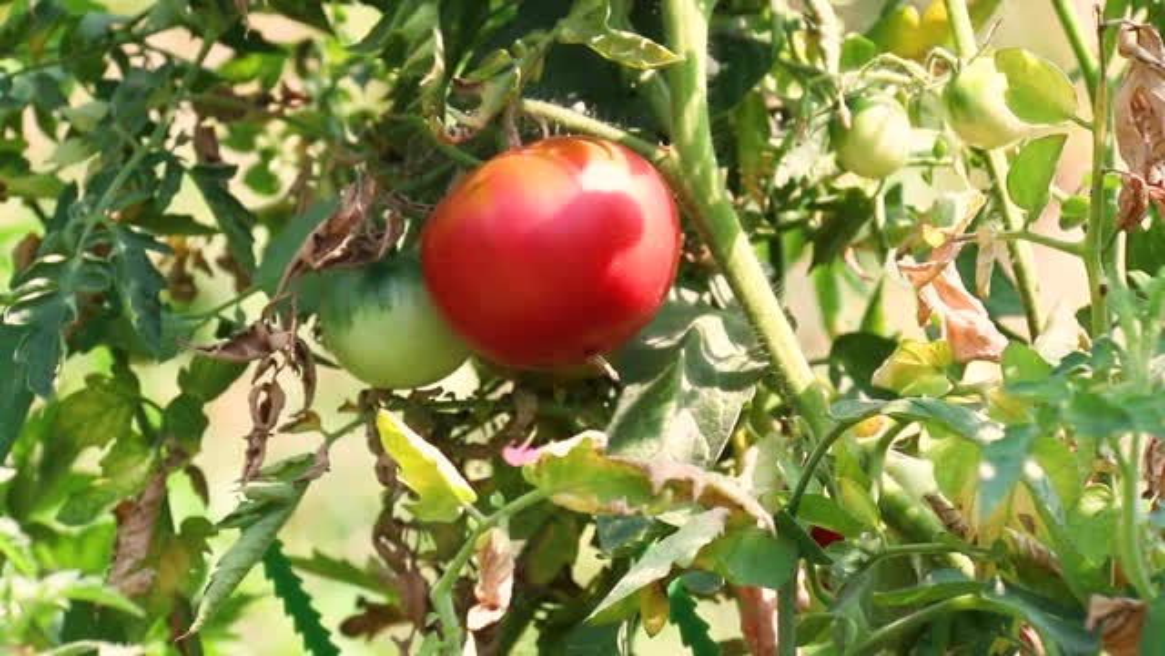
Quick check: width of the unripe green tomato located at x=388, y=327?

about 5.1 cm

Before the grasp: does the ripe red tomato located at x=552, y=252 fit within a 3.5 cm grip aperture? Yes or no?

no

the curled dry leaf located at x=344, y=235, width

about 1.9 cm

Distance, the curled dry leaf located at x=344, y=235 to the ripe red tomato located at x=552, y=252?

about 7.5 cm

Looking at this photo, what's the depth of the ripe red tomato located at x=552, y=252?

about 92.4 cm

